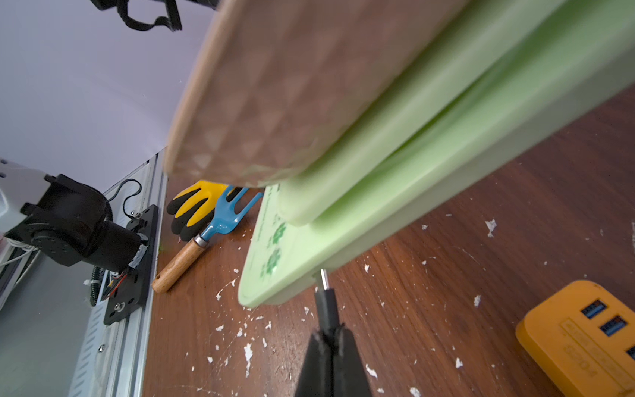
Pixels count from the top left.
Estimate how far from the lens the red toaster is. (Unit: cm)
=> I can't tell, because I don't see any red toaster.
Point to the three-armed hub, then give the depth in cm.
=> No three-armed hub in view, so I can't say.
Find an orange USB hub and give the pixel.
=> <605, 348>
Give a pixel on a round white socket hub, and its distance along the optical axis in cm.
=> This photo doesn't show any round white socket hub.
